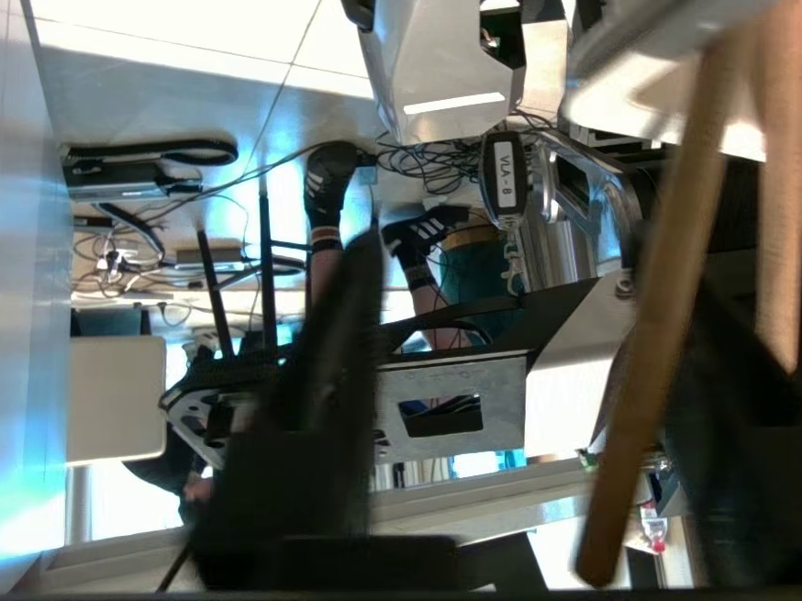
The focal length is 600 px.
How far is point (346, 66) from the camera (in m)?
1.011
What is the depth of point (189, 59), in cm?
95.6
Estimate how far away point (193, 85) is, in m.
1.024
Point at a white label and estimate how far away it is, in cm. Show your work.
Location: (502, 148)
Edges: (502, 141), (507, 208)
Size in the image = √((507 - 502)² + (208 - 141)²) = 67 px
Physical size ≈ 4.1 cm
Depth = focal length × physical size / size in the image = 600 × 4.1 / 67 = 36.7 cm
